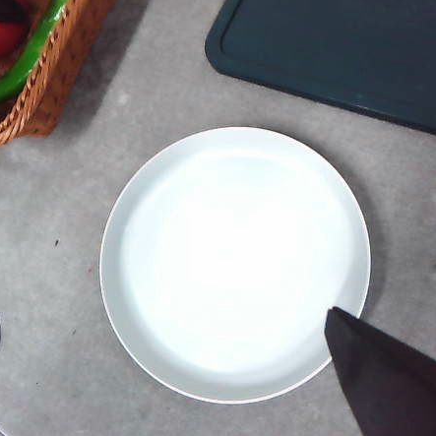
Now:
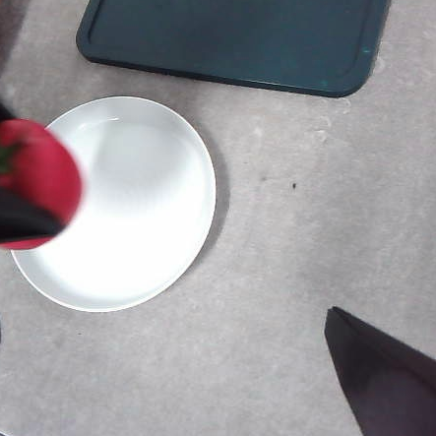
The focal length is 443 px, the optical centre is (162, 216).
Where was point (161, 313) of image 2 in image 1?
[272, 412]
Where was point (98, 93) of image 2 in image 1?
[226, 115]
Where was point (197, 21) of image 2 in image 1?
[368, 34]
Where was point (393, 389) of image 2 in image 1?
on the gripper
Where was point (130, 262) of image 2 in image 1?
[239, 338]
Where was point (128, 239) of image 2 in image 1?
[240, 308]
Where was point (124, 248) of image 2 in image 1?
[234, 319]
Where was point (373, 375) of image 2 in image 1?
on the gripper
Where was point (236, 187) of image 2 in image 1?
[395, 271]
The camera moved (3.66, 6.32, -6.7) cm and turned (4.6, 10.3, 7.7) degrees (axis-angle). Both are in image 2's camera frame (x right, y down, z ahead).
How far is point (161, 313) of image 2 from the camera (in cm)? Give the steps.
Match in image 1: (272, 412)
Lens distortion: small
Corrected for the turn = (272, 412) rotated by (-4.6, -10.3, -7.7) degrees = (220, 437)
Shift in y = 437 - 313 = 124 px
Pixels from centre = 437 - 216 = 221 px
Depth = (focal length * move down - pixels from centre * move ahead) / shift = (443 * 6.32 - 221 * (-6.7)) / 124 = (2799.76 - (-1480.7)) / 124 = 4280.46 / 124 = 34.5 cm
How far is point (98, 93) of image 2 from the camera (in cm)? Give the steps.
Match in image 1: (226, 115)
Lens distortion: small
Corrected for the turn = (226, 115) rotated by (-4.6, -10.3, -7.7) degrees = (134, 150)
Shift in y = 150 - 93 = 57 px
Pixels from centre = 150 - 216 = -66 px
Depth = (focal length * move down - pixels from centre * move ahead) / shift = (443 * 6.32 - (-66) * (-6.7)) / 57 = (2799.76 - 442.2) / 57 = 2357.56 / 57 = 41.4 cm
